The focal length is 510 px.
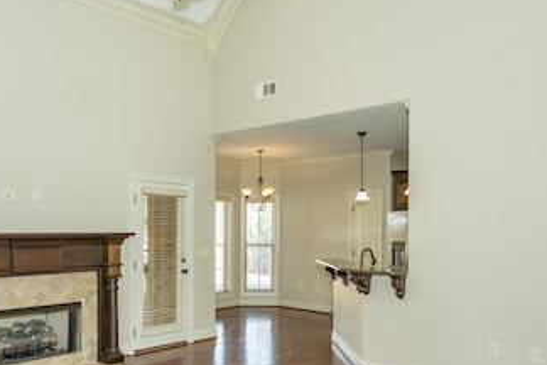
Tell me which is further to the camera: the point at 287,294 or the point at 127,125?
the point at 287,294

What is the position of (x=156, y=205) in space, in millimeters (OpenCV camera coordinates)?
(-1462, 296, 6316)

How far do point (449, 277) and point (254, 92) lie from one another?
3.21m

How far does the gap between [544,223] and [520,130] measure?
79 centimetres

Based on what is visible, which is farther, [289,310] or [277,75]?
[289,310]

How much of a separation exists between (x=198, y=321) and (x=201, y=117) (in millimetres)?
2700

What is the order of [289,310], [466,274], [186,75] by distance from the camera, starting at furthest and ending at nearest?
1. [289,310]
2. [186,75]
3. [466,274]

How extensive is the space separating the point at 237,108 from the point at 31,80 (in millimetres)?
2441

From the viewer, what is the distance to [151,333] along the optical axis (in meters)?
6.06

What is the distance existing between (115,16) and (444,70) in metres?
3.66

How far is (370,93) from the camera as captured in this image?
533cm

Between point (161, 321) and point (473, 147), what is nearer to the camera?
point (473, 147)

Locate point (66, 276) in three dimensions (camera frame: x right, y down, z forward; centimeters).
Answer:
(-220, 100, 528)

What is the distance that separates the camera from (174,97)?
660cm

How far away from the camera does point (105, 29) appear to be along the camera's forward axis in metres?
5.93

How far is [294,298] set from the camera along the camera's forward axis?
9529mm

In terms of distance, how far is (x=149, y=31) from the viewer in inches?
251

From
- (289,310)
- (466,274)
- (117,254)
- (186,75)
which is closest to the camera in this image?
(466,274)

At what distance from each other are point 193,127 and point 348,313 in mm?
3075

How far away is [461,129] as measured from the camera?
4.74 metres

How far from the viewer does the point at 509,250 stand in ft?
14.4

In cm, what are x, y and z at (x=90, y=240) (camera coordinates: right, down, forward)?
(-197, 63, 540)

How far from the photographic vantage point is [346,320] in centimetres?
605
